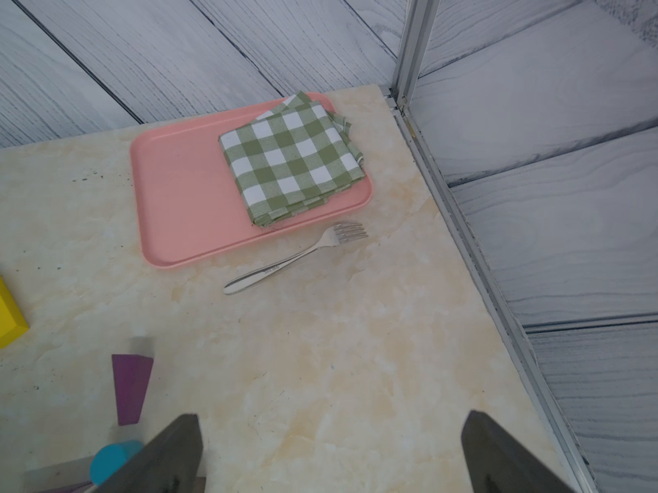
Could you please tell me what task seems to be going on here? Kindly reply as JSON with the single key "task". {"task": "tabletop object manipulation with a gripper"}
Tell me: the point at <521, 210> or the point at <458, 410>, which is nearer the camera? the point at <458, 410>
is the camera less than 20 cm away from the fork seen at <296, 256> no
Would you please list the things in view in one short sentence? There is a pink tray, a green and white checked cloth, a fork, a yellow object, a purple tapered block and a blue round object on the table.
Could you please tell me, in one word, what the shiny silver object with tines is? Fork
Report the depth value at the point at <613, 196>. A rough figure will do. 25 cm
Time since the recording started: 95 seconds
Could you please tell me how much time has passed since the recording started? 95 seconds
